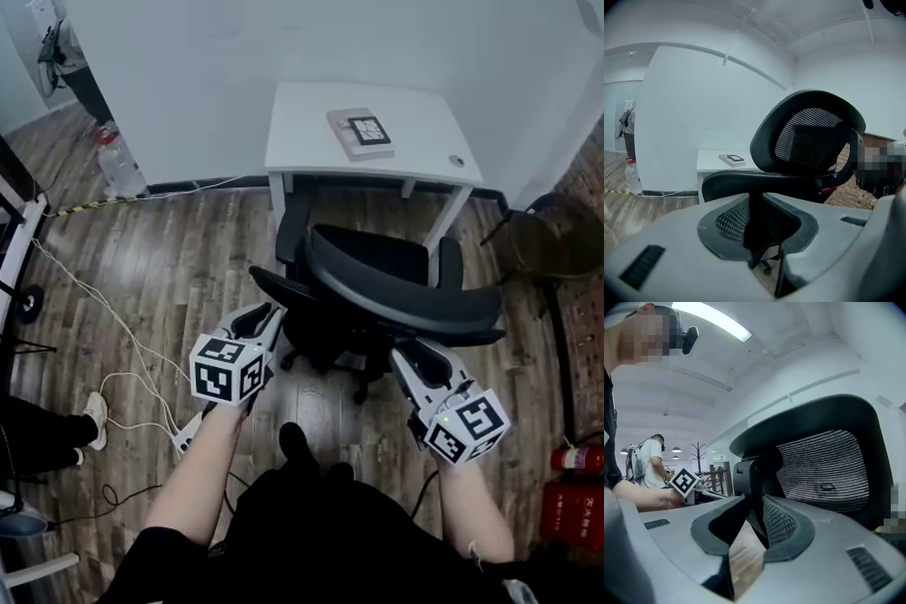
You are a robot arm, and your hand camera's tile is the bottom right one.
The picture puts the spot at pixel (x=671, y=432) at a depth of 4.07 meters.
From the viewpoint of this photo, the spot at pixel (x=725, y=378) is 1.99 meters away.
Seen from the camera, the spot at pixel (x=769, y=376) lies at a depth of 1.52 meters.
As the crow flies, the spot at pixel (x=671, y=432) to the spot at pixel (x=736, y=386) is 4.81 meters.
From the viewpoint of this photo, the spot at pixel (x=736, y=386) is 2.22 meters away.
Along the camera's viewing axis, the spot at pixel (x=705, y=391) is 2.42 meters out.
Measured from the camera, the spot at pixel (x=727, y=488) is 2.79 meters away.
